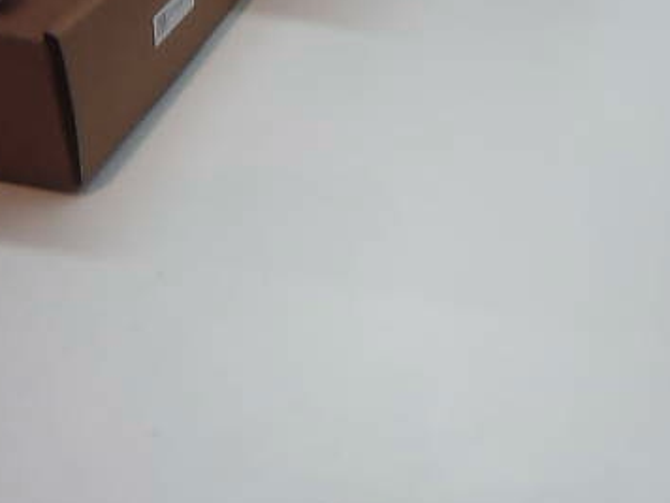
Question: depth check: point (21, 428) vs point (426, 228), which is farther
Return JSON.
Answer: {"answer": "point (426, 228)"}

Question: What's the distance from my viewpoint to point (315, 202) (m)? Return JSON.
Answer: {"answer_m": 0.323}

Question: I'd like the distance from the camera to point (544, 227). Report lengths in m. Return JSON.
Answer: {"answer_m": 0.317}

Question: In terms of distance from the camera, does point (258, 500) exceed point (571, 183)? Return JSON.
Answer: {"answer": false}

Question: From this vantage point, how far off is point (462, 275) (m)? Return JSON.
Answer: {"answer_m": 0.295}

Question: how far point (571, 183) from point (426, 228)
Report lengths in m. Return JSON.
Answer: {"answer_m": 0.069}

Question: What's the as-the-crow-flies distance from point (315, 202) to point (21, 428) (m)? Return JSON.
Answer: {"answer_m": 0.127}

